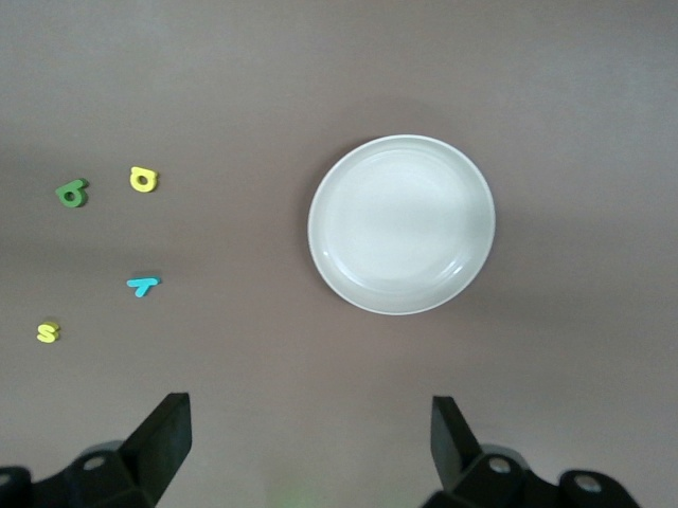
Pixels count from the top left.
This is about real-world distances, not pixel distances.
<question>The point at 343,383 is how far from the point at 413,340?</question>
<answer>4.2 inches</answer>
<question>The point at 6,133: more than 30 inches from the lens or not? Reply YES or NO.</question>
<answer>NO</answer>
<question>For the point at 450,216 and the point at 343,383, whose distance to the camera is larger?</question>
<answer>the point at 343,383</answer>
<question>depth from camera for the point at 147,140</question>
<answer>16.7 inches</answer>
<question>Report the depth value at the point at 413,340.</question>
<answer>19.8 inches</answer>
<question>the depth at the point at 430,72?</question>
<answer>16.1 inches</answer>
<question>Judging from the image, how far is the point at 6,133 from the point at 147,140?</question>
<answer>5.7 inches</answer>
